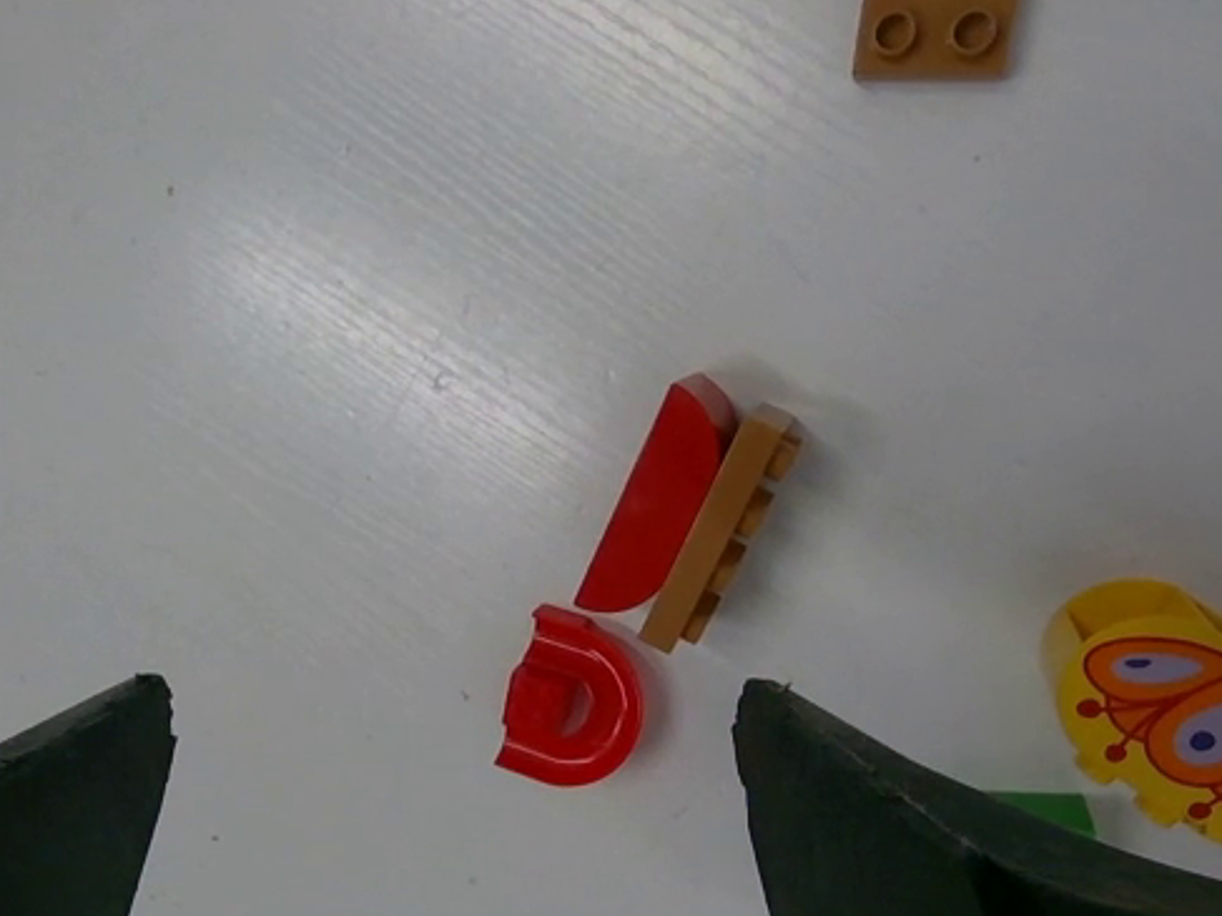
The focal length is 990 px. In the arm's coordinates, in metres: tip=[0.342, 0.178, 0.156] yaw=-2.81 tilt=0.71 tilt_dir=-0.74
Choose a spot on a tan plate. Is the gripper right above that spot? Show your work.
Tan plate: pixel (728, 523)
Spot straight below the gripper: (639, 540)
Error right in the picture ≈ 0.022 m
Error up in the picture ≈ 0.006 m
Picture right, in the arm's axes = (cos(yaw), sin(yaw)) = (cos(-2.81), sin(-2.81)) = (-0.946, -0.326)
Picture up, in the arm's axes = (-sin(yaw), cos(yaw)) = (0.326, -0.946)
Move = error right × picture right + error up × picture up = 0.022 × (-0.946, -0.326) + 0.006 × (0.326, -0.946) = (-0.019, -0.013) m
New position = tip + move = (0.342, 0.178) + (-0.019, -0.013) = (0.323, 0.165) m
Distance to move = √((-0.019)² + (-0.013)²) = 0.023 m
Lined up (within 0.02 m)? 0.023 ≥ 0.02, so no
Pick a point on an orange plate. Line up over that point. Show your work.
Orange plate: pixel (939, 26)
Spot straight below the gripper: (639, 540)
Error right in the picture ≈ 0.058 m
Error up in the picture ≈ 0.117 m
Picture right, in the arm's axes = (cos(yaw), sin(yaw)) = (cos(-2.81), sin(-2.81)) = (-0.946, -0.326)
Picture up, in the arm's axes = (-sin(yaw), cos(yaw)) = (0.326, -0.946)
Move = error right × picture right + error up × picture up = 0.058 × (-0.946, -0.326) + 0.117 × (0.326, -0.946) = (-0.017, -0.130) m
New position = tip + move = (0.342, 0.178) + (-0.017, -0.130) = (0.325, 0.048) m
Distance to move = √((-0.017)² + (-0.130)²) = 0.131 m
Lined up before moving (within 0.02 m)? 0.131 ≥ 0.02, so no
